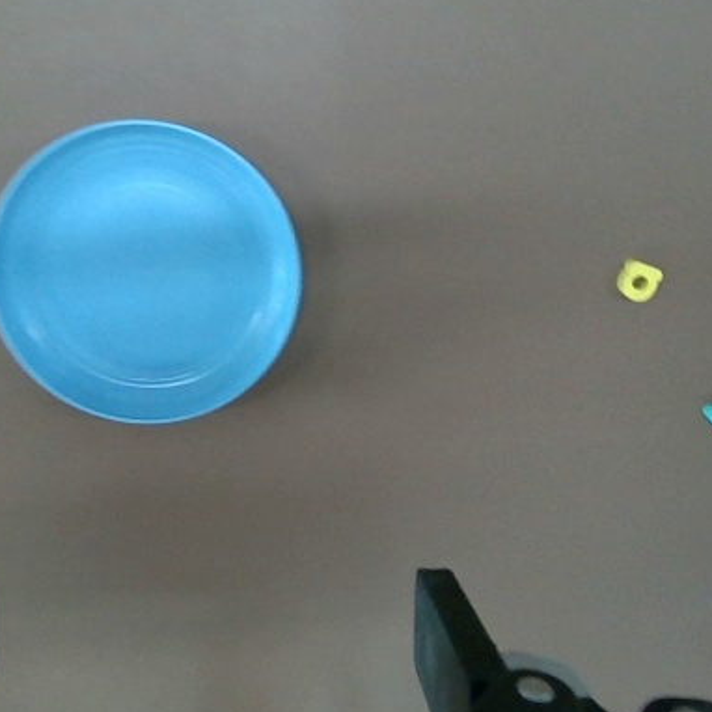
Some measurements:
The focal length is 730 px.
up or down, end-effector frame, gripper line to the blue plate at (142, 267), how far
Up 2.5 inches.
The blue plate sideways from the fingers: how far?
Left 2.4 inches.
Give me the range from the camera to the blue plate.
Approximately 18.7 inches.
